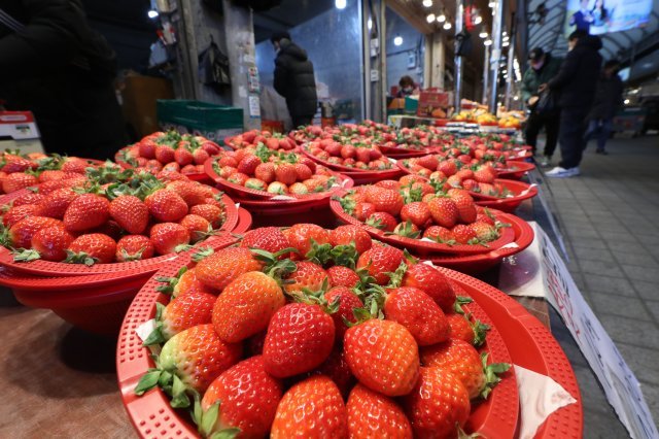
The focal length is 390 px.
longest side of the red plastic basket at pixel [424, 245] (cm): 25.8
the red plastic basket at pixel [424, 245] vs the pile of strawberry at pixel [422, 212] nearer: red plastic basket
